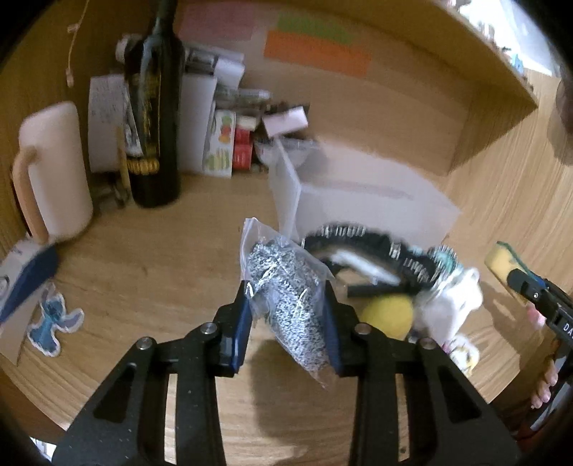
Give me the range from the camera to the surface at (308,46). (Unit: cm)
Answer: about 29.7 cm
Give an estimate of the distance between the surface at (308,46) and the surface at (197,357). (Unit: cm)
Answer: about 45.8 cm
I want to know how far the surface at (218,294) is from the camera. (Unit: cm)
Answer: about 16.9 cm
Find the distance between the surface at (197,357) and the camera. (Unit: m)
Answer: about 0.057 m
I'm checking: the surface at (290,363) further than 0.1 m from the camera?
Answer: yes
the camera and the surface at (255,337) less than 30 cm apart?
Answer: yes
